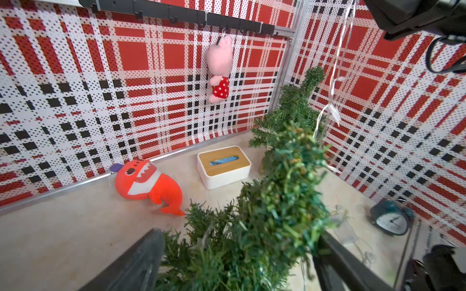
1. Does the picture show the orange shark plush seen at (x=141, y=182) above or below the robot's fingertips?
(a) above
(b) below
a
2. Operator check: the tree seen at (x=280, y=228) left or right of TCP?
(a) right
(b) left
a
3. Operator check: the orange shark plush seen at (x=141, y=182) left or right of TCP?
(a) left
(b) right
a
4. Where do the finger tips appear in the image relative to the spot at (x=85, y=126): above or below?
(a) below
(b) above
a
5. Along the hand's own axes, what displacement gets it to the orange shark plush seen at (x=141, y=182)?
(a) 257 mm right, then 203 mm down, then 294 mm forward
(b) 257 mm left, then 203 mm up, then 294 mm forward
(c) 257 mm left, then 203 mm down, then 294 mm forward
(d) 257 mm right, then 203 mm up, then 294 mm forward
c
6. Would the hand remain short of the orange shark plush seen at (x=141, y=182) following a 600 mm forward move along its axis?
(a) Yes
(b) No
b
